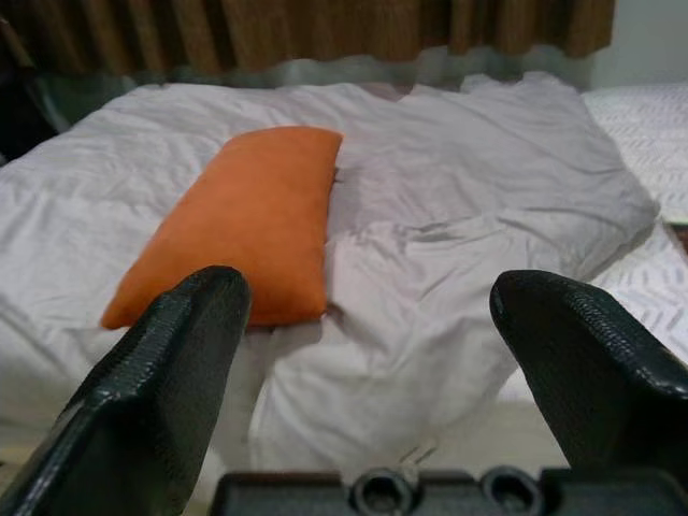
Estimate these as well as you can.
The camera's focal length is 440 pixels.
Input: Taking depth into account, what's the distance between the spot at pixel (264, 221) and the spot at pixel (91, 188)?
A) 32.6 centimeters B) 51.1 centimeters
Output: B
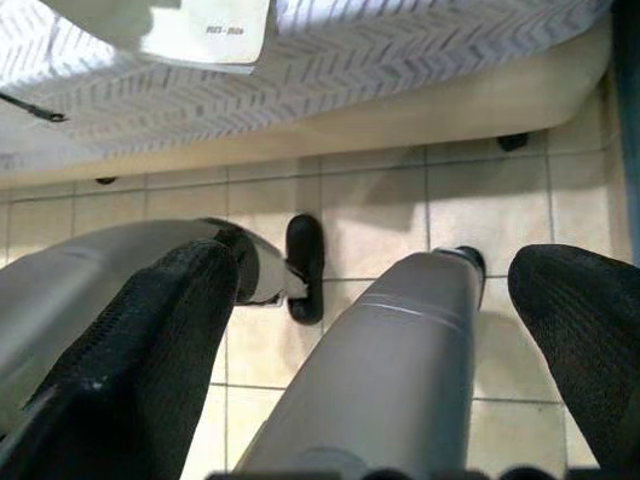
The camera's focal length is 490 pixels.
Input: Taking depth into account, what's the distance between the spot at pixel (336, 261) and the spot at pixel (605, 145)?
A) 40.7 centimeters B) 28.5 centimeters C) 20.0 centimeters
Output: A
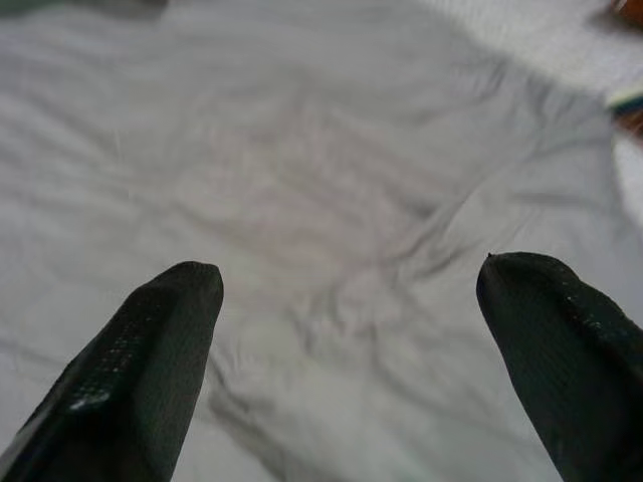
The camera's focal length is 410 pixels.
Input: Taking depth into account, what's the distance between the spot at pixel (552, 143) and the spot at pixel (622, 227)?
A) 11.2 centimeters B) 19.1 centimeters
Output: A
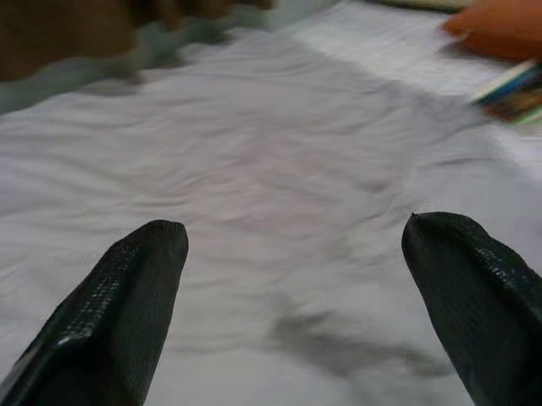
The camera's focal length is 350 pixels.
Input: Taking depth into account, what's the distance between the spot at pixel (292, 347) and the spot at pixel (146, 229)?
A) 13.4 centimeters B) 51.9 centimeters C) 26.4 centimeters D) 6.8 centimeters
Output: C
